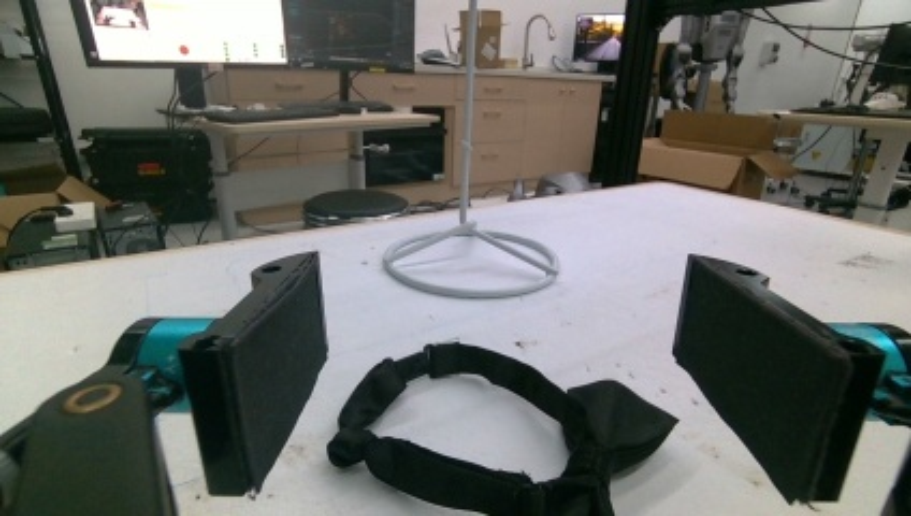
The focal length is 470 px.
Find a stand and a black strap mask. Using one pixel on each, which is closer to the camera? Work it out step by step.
Stand: at (409, 250), depth ≈ 36.5 cm
Black strap mask: at (617, 426), depth ≈ 17.3 cm
Comparison: 17.3 < 36.5
Closer: black strap mask
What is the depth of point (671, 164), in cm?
203.1
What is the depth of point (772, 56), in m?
3.723
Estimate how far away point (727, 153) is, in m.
2.004
